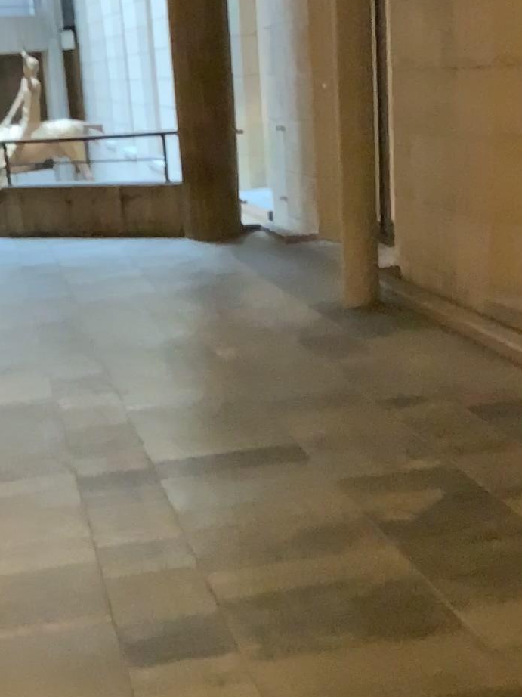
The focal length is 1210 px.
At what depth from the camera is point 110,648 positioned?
316 centimetres

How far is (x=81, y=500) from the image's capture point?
14.0 ft

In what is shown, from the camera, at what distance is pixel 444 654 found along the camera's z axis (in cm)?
305

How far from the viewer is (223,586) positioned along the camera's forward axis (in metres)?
3.51

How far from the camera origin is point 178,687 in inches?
116
